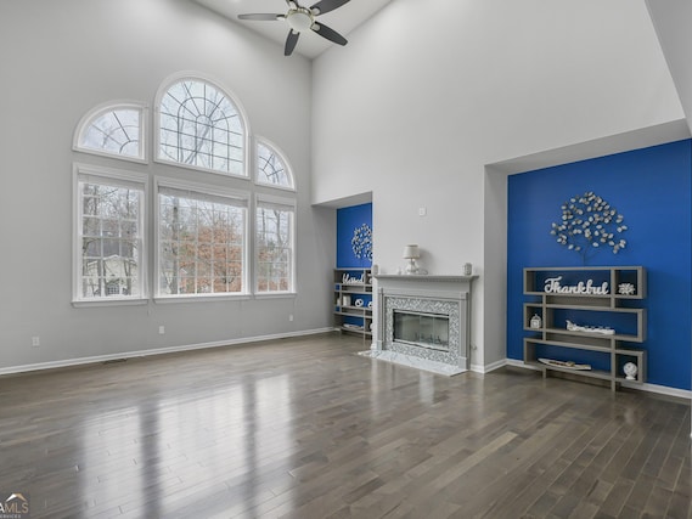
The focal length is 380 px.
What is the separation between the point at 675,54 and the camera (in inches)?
75.4

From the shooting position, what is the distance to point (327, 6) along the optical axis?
461 cm

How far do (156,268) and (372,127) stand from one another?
13.6ft

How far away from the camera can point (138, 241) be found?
5672 millimetres

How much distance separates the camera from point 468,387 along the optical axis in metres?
4.30

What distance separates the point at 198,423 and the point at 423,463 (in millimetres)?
1860

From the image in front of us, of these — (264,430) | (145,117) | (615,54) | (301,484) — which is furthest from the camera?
(145,117)

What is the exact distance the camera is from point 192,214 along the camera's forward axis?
622 cm

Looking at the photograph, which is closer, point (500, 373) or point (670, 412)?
point (670, 412)

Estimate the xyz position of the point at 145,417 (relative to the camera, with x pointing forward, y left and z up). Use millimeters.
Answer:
(3318, 1748, -1376)

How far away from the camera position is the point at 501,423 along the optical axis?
324 centimetres

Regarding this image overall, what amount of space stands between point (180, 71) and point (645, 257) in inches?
270

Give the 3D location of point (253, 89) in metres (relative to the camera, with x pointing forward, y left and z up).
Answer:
(6.95, 1.68, 3.09)

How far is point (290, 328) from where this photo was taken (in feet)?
24.1

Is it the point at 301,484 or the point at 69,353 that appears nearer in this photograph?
the point at 301,484

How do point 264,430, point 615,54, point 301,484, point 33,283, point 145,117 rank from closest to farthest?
point 301,484, point 264,430, point 615,54, point 33,283, point 145,117

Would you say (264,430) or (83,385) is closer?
(264,430)

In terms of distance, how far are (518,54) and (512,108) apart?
0.65 m

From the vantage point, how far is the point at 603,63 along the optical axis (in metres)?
4.01

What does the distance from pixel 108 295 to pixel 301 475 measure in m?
4.40

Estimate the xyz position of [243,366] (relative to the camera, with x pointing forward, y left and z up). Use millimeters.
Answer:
(5063, 1355, -1418)

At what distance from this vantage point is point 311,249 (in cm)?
776

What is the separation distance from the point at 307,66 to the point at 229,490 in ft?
25.2
